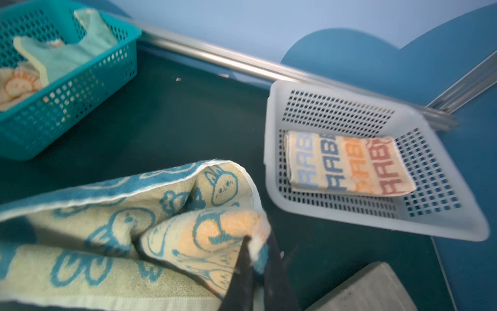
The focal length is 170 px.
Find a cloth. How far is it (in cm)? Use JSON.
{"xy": [332, 163], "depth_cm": 37.7}
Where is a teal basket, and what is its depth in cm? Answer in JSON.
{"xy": [50, 100], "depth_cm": 28.8}
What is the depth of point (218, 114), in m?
0.44
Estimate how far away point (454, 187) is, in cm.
30.2
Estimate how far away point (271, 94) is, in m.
0.35
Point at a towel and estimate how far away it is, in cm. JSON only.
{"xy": [54, 61], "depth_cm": 37.5}
